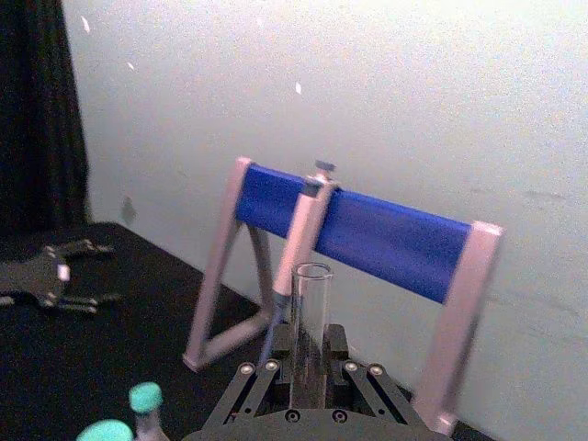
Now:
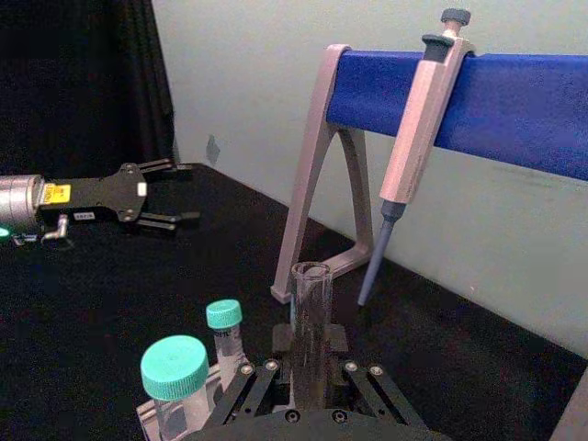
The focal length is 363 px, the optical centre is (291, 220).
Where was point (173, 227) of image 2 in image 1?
[94, 310]
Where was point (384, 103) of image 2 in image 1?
[279, 212]
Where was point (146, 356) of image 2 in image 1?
[80, 438]
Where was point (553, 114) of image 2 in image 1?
[384, 241]
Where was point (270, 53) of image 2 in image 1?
[189, 138]
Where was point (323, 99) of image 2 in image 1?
[233, 201]
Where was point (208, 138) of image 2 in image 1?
[124, 199]
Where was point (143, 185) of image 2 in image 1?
[64, 268]
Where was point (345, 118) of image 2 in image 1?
[250, 218]
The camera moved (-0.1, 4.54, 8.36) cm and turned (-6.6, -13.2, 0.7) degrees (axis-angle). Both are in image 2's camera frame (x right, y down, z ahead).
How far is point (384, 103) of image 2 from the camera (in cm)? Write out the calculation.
Match in image 1: (279, 212)
Lens distortion: small
Corrected for the turn = (279, 212) rotated by (6.6, 13.2, -0.7) degrees = (364, 169)
Parallax in y = 169 − 103 = 66 px
Pixels from centre = 169 − 220 = -51 px
Depth = (focal length × move down − pixels from centre × move ahead) ÷ parallax = (363 × 4.54 − (-51) × 8.36) ÷ 66 = (1648.02 − (-426.36)) ÷ 66 = 2074.38 ÷ 66 = 31.4 cm
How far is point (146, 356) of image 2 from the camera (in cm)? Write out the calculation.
Match in image 1: (80, 438)
Lens distortion: small
Corrected for the turn = (80, 438) rotated by (6.6, 13.2, -0.7) degrees = (190, 369)
Parallax in x = 190 − 146 = 44 px
Pixels from centre = 190 − 291 = -101 px
Depth = (focal length × move right − pixels from centre × move ahead) ÷ parallax = (363 × (-0.1) − (-101) × 8.36) ÷ 44 = (-36.3 − (-844.36)) ÷ 44 = 808.06 ÷ 44 = 18.4 cm
